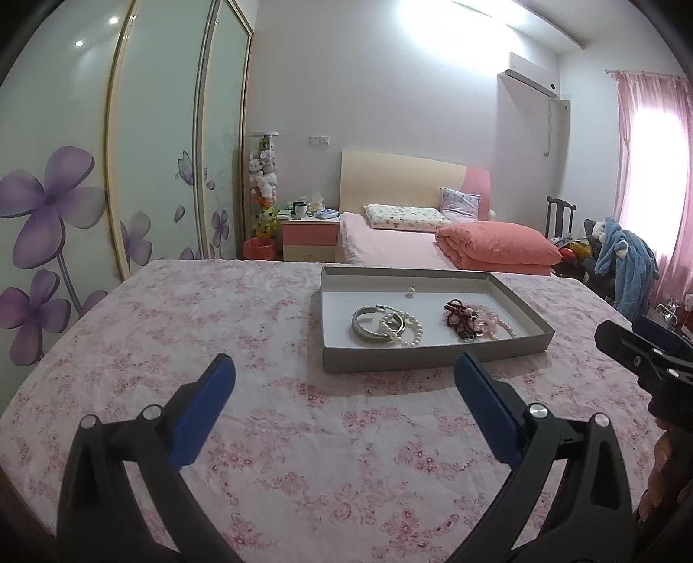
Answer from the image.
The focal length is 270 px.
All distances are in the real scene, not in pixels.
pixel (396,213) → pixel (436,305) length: 172 centimetres
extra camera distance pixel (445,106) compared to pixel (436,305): 156 centimetres
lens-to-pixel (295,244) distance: 210 centimetres
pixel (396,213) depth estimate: 201 centimetres
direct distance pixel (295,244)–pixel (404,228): 87 centimetres
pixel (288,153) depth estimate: 209 centimetres
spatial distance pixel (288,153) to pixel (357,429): 232 centimetres
